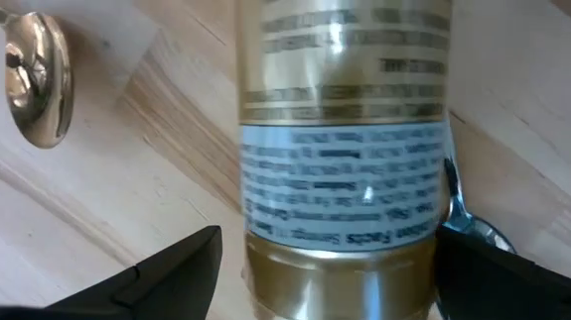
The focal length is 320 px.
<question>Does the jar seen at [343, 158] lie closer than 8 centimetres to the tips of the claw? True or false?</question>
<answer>True</answer>
